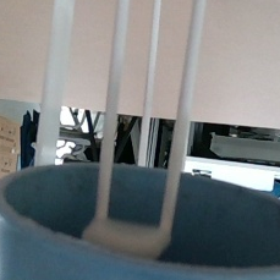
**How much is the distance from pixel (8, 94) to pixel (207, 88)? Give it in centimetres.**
About 39.4 centimetres

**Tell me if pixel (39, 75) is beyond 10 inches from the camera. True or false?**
True

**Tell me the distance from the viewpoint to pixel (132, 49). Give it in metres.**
About 0.494 metres

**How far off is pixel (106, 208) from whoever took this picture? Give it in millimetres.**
About 130 millimetres

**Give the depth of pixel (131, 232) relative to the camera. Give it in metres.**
About 0.129 metres

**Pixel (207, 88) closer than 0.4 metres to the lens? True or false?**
False

